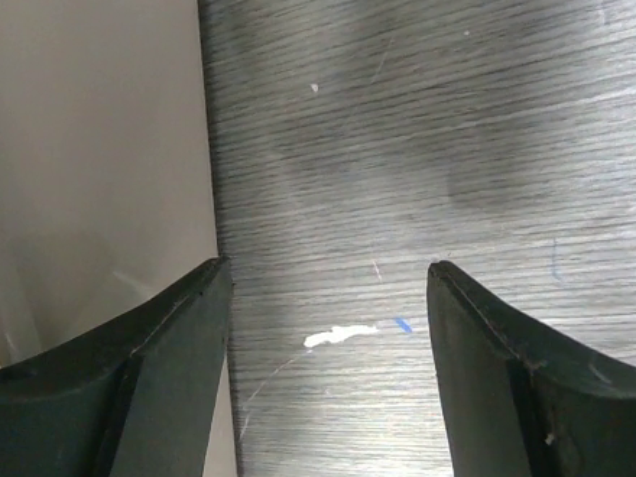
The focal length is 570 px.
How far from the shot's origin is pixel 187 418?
0.361ft

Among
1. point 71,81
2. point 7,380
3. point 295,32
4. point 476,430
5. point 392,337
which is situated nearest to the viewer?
point 7,380

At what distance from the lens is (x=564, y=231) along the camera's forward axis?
6.23 inches

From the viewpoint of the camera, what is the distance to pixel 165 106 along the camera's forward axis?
154 millimetres

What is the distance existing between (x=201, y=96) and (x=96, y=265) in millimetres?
61

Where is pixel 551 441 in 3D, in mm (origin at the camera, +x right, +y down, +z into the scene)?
(27, 23, 65)

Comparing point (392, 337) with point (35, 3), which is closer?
point (35, 3)

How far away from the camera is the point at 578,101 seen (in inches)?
5.48

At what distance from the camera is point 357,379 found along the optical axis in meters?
0.218

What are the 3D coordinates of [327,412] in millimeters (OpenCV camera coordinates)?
(4, 70, 233)

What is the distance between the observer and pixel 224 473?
252mm

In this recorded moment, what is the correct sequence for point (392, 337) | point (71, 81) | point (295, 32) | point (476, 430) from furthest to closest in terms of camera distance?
point (392, 337) → point (295, 32) → point (71, 81) → point (476, 430)

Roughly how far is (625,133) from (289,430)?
177 millimetres

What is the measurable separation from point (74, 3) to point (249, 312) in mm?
130

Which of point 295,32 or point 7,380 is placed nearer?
point 7,380

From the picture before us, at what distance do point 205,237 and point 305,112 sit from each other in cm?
5.4

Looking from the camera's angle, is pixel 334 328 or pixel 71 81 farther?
pixel 334 328

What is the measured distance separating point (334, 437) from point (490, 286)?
103 millimetres

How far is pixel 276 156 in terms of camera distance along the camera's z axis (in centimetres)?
17.9

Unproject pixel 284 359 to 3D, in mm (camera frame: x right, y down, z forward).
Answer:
(-13, 47, 226)

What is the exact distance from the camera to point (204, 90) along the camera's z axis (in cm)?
17.7

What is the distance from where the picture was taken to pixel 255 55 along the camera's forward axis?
0.164 metres
